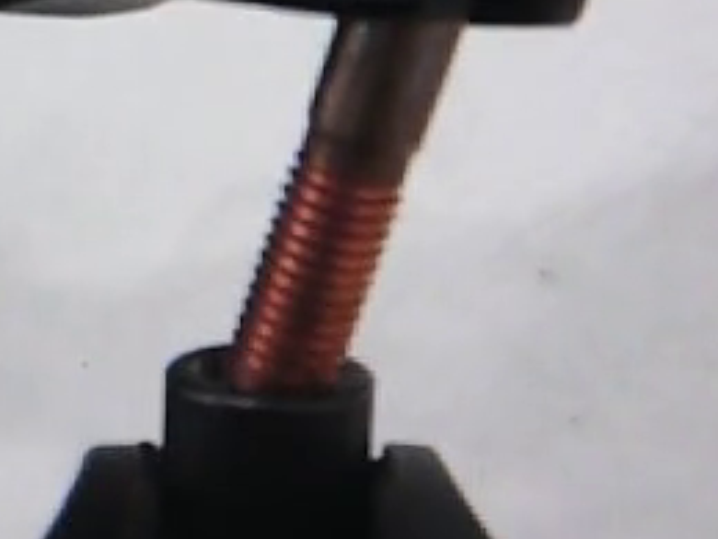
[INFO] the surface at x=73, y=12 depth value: 148 millimeters.
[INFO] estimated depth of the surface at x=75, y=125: 427 millimeters.
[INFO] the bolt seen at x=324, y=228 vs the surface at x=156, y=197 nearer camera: The bolt seen at x=324, y=228.
